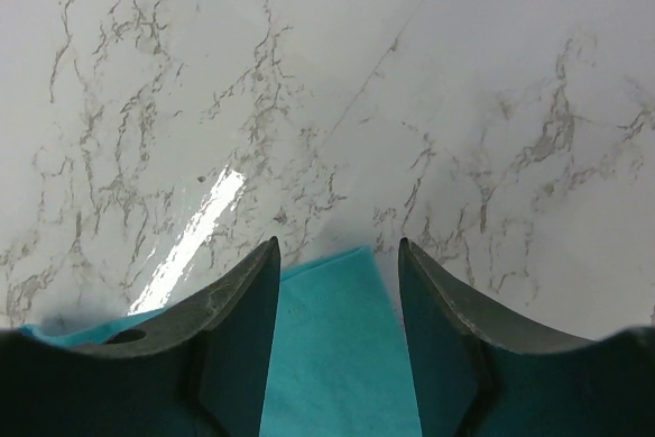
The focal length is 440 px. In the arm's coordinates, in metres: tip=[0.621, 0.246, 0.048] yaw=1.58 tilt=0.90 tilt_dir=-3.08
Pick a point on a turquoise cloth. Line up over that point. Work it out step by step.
Turquoise cloth: pixel (339, 391)
Going straight down, the gripper lands at: (343, 247)
Gap right in the image ≈ -0.003 m
Gap up in the image ≈ -0.059 m
Image right, in the arm's axes = (cos(yaw), sin(yaw)) = (cos(1.58), sin(1.58)) = (-0.009, 1.000)
Image up, in the arm's axes = (-sin(yaw), cos(yaw)) = (-1.000, -0.009)
Move = gap right · image right + gap up · image up = -0.003 · (-0.009, 1.000) + (-0.059) · (-1.000, -0.009) = (0.059, -0.002) m
Goal = tip + move = (0.621, 0.246) + (0.059, -0.002) = (0.680, 0.244) m
Length of the move = √(0.059² + (-0.002)²) = 0.059 m
Lined up to begin with (within 0.02 m)? 0.059 ≥ 0.02, so no
